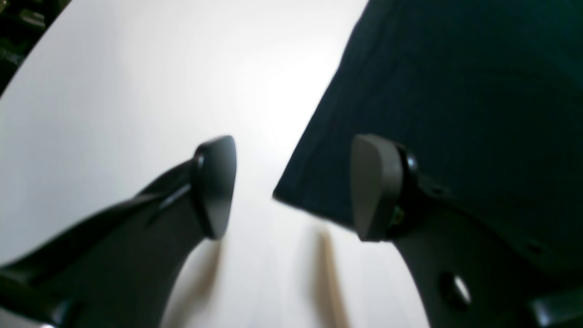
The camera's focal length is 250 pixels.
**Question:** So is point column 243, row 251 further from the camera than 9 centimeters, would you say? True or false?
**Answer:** true

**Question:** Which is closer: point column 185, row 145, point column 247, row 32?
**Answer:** point column 185, row 145

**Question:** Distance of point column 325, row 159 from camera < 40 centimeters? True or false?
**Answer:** true

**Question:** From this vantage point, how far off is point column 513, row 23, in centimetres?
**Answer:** ~21.5 centimeters

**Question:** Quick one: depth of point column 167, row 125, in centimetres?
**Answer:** ~18.4 centimeters

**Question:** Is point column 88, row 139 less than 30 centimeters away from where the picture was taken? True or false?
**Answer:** true

